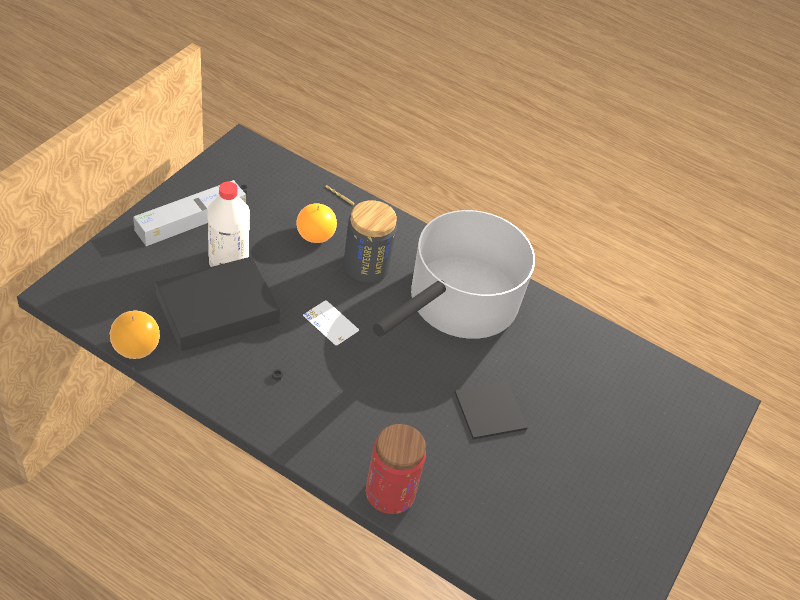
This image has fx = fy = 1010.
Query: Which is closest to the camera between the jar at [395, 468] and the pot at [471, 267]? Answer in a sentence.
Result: The jar is the nearer one.
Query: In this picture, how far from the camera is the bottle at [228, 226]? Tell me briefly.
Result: Looks like 5.5 ft.
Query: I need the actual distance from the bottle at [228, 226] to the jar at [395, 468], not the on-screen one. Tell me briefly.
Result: About 1.7 ft apart.
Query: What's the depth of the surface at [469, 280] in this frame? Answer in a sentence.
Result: That's 6.0 ft.
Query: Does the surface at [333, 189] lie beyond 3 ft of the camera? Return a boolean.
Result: True
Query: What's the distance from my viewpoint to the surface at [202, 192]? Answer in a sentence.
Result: Its depth is about 6.0 ft.
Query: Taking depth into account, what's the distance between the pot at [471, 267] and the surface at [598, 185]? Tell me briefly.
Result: Roughly 4.5 ft in a straight line.
